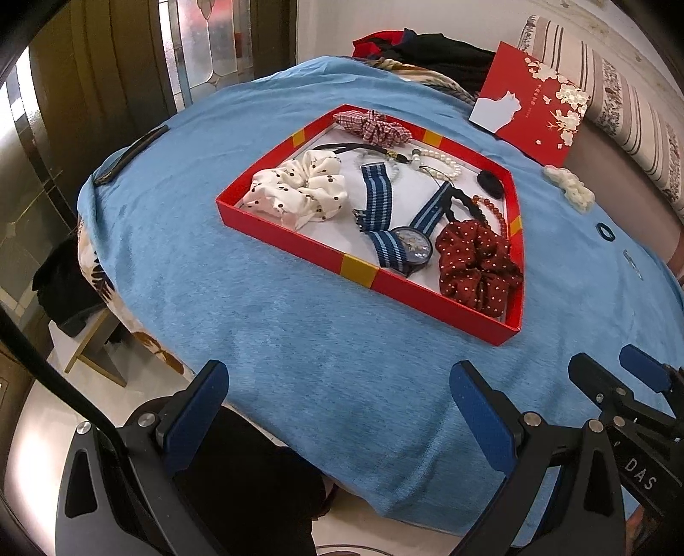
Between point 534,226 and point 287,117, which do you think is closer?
point 534,226

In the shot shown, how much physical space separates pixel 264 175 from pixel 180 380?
56.1 centimetres

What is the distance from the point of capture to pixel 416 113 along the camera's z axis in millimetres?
411

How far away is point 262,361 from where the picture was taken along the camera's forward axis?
0.169 metres

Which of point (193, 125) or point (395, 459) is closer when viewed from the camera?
point (395, 459)

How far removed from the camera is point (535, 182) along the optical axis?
34.0cm

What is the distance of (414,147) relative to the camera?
319mm

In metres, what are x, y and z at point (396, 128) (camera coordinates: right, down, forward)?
(0.073, -0.205, 0.294)

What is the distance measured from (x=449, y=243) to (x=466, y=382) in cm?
14.0

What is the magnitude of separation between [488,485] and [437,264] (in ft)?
0.605

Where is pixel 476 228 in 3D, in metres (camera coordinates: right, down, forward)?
(0.114, -0.048, 0.196)

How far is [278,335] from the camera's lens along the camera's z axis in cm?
17.7

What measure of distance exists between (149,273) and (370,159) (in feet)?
0.878

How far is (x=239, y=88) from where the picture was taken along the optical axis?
0.431 metres

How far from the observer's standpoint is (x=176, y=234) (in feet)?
0.711

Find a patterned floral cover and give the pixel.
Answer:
(103, 273)

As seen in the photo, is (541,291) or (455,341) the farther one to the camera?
(541,291)

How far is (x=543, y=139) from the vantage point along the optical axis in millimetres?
369
